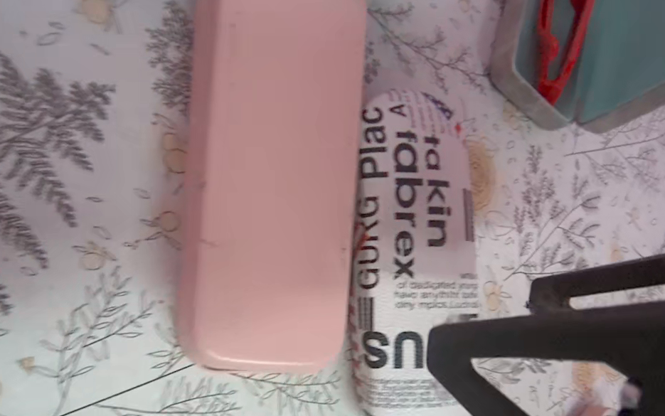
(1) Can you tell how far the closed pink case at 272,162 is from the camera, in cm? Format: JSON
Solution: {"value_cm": 18.9}
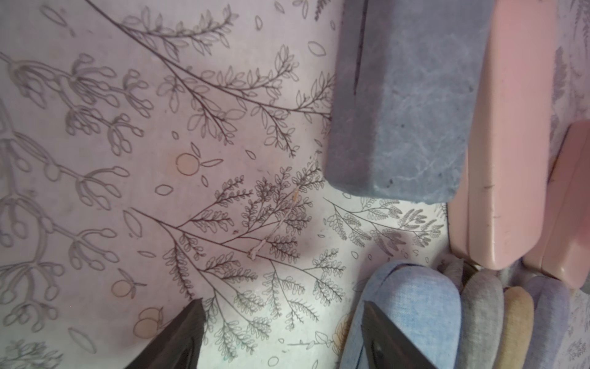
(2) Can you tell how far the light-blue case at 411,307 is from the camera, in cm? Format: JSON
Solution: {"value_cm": 11.0}
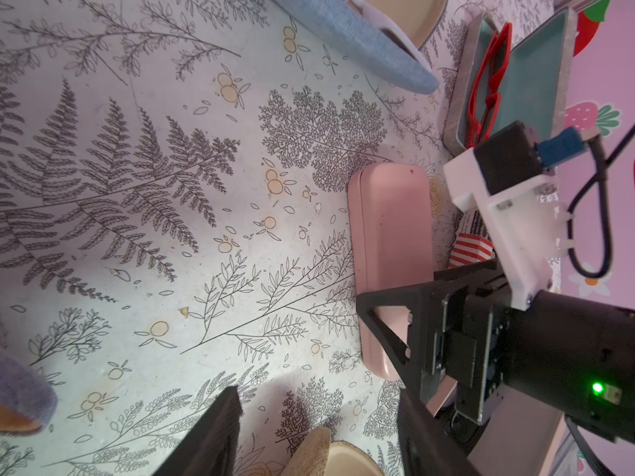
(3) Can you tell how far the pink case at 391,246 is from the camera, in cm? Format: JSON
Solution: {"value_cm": 20.5}
